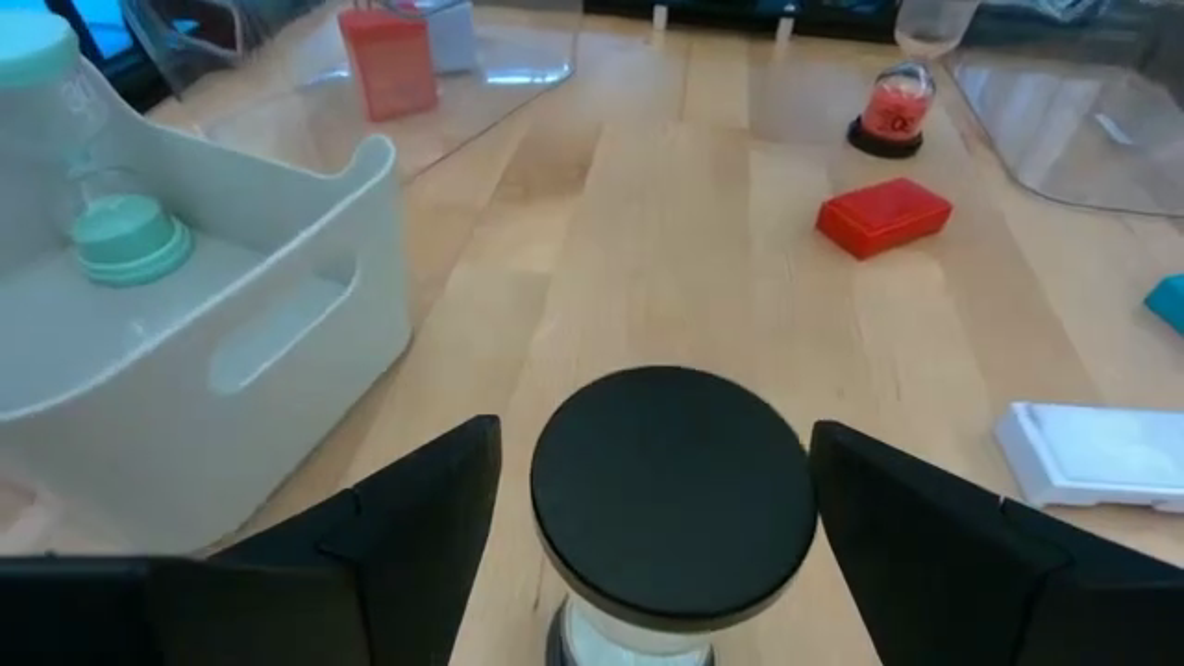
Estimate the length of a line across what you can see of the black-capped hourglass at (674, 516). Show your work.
Physical size ≈ 4.3 cm
Edge pixels: (535, 516), (814, 516)
Size in the image = 814 − 535 = 279 px
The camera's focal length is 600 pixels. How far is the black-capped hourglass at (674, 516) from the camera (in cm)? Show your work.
Distance from the camera = focal length × physical size ÷ size in the image = 600 × 4.3 ÷ 279 = 9.2 cm
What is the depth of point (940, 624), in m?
0.071
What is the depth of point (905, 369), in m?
0.248
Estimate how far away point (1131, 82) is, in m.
0.476
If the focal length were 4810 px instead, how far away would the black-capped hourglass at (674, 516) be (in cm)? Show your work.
Distance from the camera = focal length × physical size ÷ size in the image = 4810 × 4.3 ÷ 279 = 74.1 cm
